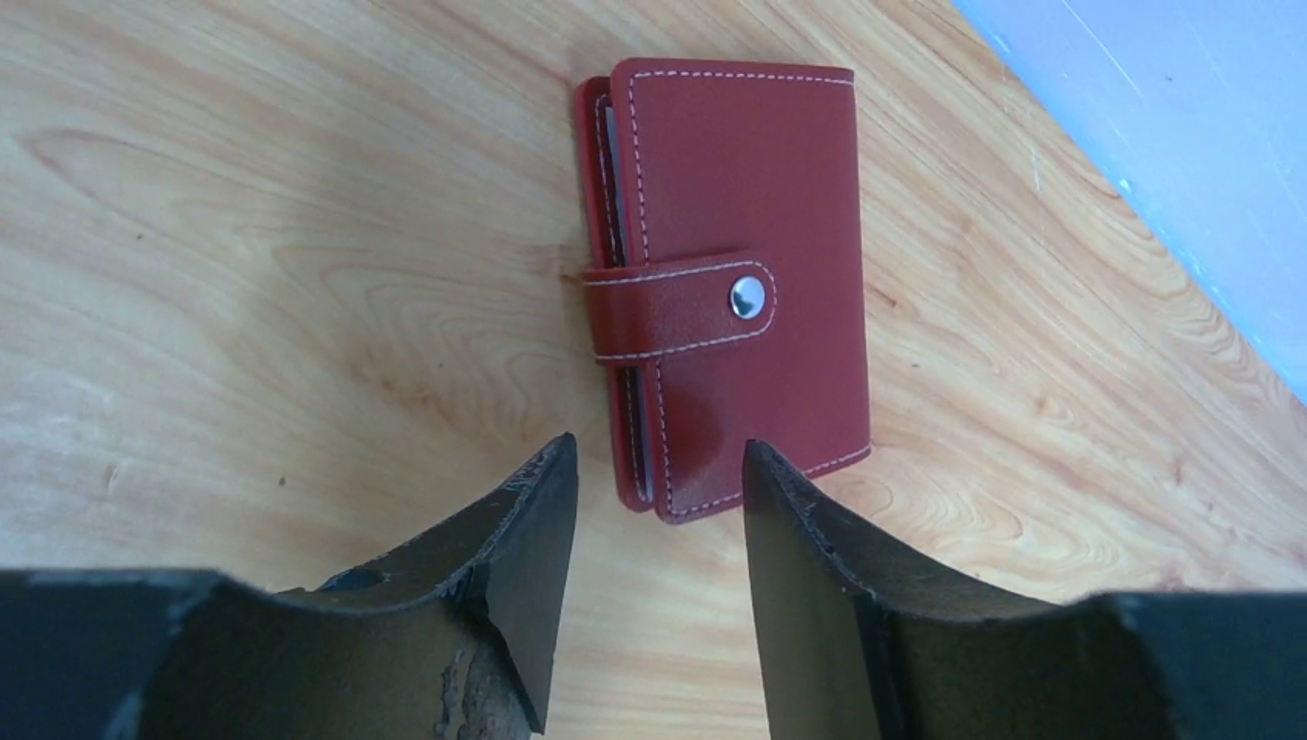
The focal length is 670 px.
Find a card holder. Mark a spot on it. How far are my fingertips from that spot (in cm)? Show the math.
Where the fingertips would meet: at (659, 454), depth ≈ 14.9 cm
Card holder: at (719, 139), depth ≈ 14.9 cm
Ahead = object depth − fingertip depth = 14.9 − 14.9 = 0.0 cm
Right of the fingertips ≈ 1.3 cm
Down from the fingertips ≈ -7.0 cm
Total distance = √(ahead² + right² + down²) = √(0.0² + 1.3² + (-7.0)²) = 7.1 cm
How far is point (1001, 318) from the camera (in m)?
0.246
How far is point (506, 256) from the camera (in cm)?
14.7
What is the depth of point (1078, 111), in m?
0.241
